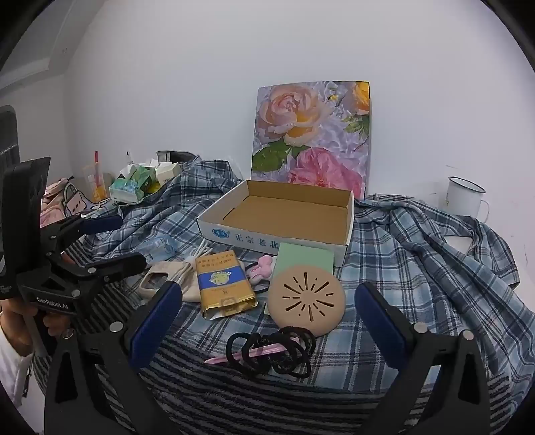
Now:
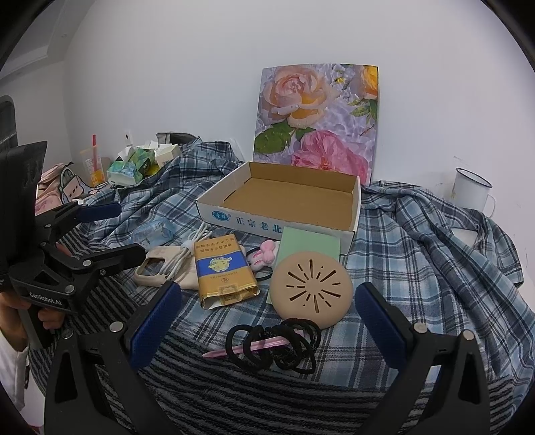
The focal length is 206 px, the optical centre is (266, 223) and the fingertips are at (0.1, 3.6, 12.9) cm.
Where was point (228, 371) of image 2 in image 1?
[228, 376]
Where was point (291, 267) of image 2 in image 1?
[287, 279]
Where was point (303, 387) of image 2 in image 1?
[299, 390]
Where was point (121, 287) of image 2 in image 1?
[126, 299]
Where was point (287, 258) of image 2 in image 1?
[283, 271]
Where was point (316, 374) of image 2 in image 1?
[312, 378]
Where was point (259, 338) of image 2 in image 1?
[257, 345]
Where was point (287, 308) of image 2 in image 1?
[283, 317]
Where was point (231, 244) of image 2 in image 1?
[231, 259]
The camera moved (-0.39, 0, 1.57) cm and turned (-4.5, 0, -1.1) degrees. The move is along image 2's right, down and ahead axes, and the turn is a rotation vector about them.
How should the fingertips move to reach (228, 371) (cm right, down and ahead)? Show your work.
Same point in image 1: (228, 376)
Lens distortion: too large to triangulate
Estimated depth ≈ 12.7 cm
Right of the camera ≈ -3.0 cm
Down from the camera ≈ 11.5 cm
From the fingertips = (right, down, depth) - fingertips = (-3.0, 11.5, 12.7) - (0.1, 3.6, 12.9) = (-3.1, 7.9, -0.2) cm
Would the fingertips close on that exact spot? no
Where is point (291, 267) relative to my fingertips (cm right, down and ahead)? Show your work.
Same point in image 1: (287, 279)
Lens distortion: small
Corrected for the turn = (287, 279) rotated by (4.5, 0, 1.1) degrees = (286, 262)
Disparity in x = 286 - 291 = -5 px, too small to triangulate
Estimated depth ≈ 19.4 cm
Right of the camera = (x - centre x) * depth / focal length = (291 - 266) * 19.4 / 206 = 2.4 cm
Down from the camera = (y - centre y) * depth / focal length = (267 - 223) * 19.4 / 206 = 4.1 cm
From the fingertips = (right, down, depth) - fingertips = (2.4, 4.1, 19.4) - (0.1, 3.6, 12.9) = (2.3, 0.5, 6.5) cm
Would the fingertips close on that exact spot? no
